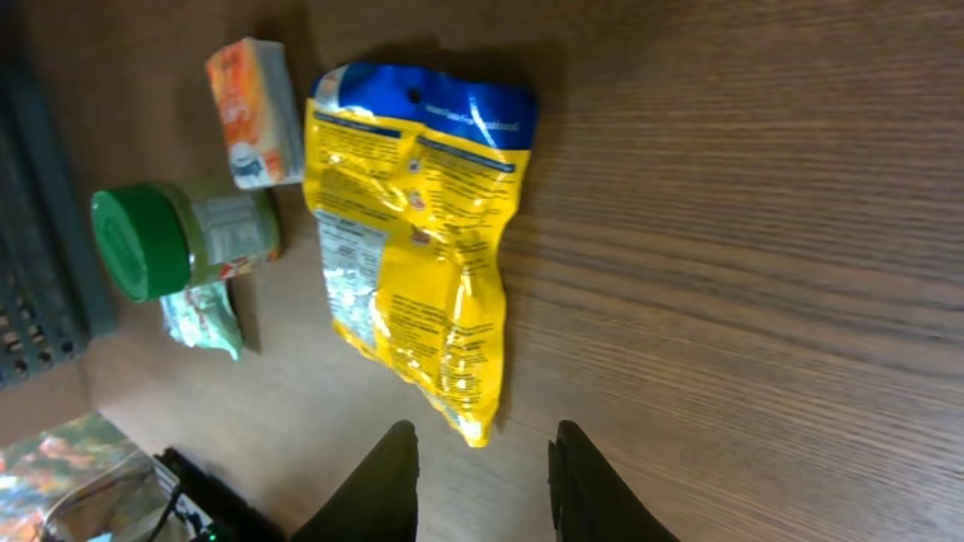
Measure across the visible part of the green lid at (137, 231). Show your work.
Real size ≈ 6.2 cm
Edges: (125, 187), (157, 297)
Size in the image = √((157 - 125)² + (297 - 187)²) = 115 px
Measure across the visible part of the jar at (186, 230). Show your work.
Real size ≈ 5.8 cm
Edges: (174, 185), (201, 284)
Size in the image = √((201 - 174)² + (284 - 185)²) = 103 px
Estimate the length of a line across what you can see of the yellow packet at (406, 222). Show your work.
Real size ≈ 14.5 cm
Edges: (388, 365), (426, 69)
Size in the image = √((426 - 388)² + (365 - 69)²) = 298 px
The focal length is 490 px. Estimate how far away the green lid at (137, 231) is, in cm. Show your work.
Distance from the camera = focal length × real size / size in the image = 490 × 6.2 / 115 = 26.4 cm
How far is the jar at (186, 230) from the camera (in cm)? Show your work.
Distance from the camera = focal length × real size / size in the image = 490 × 5.8 / 103 = 27.6 cm
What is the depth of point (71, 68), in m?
0.475
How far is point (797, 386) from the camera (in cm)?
15.9
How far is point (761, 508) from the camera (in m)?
0.178
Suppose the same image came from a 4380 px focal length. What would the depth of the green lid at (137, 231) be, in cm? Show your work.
Distance from the camera = focal length × real size / size in the image = 4380 × 6.2 / 115 = 236.1 cm
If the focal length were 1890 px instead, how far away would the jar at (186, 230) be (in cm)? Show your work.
Distance from the camera = focal length × real size / size in the image = 1890 × 5.8 / 103 = 106.4 cm
